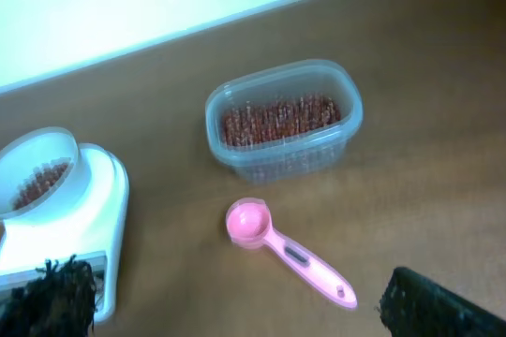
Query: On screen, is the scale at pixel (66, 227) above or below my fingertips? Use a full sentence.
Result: In the photo, the scale at pixel (66, 227) is above the fingertips.
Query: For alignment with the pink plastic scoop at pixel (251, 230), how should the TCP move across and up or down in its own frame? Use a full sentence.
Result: The sideways and vertical offset from the gripper's axis to the pink plastic scoop at pixel (251, 230) is 0.7 cm right and 12.4 cm down.
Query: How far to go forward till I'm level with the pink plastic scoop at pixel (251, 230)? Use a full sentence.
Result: Along the tool axis, the pink plastic scoop sits beyond the tool tip by 19.5 cm.
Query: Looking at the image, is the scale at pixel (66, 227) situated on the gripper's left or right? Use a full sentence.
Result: In the photo, the scale is found to the left of the gripper.
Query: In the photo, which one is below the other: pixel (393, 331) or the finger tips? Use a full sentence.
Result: In the photo, pixel (393, 331) is below the finger tips.
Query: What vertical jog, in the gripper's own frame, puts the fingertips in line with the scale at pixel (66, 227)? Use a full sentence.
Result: In gripper coordinates, the vertical correction needed to align with the scale at pixel (66, 227) is 13.1 cm down.
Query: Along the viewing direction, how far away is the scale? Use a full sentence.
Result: From the lens, the scale is about 34.0 cm away.
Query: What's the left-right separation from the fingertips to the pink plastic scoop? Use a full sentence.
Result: The lateral offset of the pink plastic scoop from the gripper fingertips is 0.7 cm right.
